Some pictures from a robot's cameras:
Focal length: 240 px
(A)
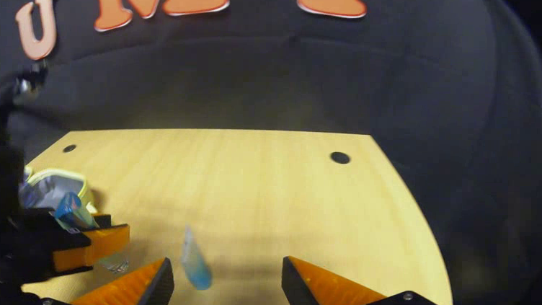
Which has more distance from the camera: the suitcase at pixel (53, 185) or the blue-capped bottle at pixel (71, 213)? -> The suitcase
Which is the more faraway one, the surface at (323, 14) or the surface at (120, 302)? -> The surface at (323, 14)
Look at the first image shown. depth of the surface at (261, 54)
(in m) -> 0.512 m
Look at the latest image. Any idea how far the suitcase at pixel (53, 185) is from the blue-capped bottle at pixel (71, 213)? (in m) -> 0.377 m
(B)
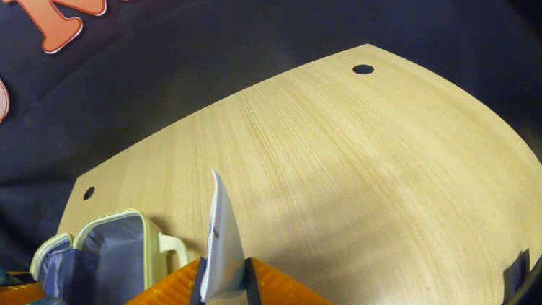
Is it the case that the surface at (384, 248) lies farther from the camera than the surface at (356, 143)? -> No
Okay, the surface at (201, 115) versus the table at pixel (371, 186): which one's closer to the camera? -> The table at pixel (371, 186)
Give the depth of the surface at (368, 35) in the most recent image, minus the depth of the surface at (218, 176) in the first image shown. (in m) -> 0.081 m
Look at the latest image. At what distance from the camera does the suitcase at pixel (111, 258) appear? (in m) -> 0.311 m
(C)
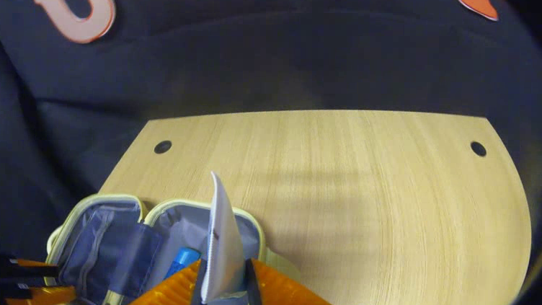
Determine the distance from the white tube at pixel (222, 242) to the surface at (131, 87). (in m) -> 0.635 m
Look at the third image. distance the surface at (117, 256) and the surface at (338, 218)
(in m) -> 0.401 m
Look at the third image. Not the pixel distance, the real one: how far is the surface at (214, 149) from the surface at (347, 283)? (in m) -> 0.450 m
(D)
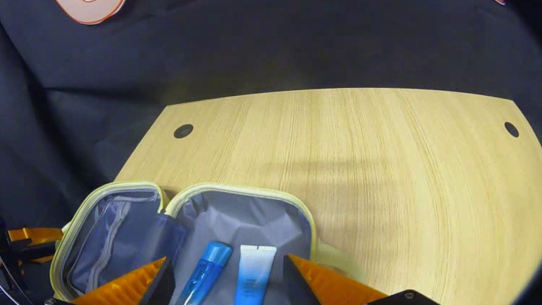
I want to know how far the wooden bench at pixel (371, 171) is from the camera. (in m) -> 0.371 m
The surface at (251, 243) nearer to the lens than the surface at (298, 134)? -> Yes
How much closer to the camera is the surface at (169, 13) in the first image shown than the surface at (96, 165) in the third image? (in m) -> 0.325 m
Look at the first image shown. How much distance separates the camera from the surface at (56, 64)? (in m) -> 0.459 m
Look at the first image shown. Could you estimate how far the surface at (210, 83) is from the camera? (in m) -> 0.566 m
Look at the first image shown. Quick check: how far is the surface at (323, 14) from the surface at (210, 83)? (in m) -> 0.349 m
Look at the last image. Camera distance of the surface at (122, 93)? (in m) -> 0.608 m
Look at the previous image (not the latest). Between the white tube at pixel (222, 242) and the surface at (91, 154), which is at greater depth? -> The surface at (91, 154)
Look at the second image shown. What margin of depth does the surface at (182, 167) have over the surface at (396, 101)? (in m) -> 0.064 m
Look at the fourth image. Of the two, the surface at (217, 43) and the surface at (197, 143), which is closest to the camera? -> The surface at (217, 43)
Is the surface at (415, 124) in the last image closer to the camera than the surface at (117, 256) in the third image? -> No
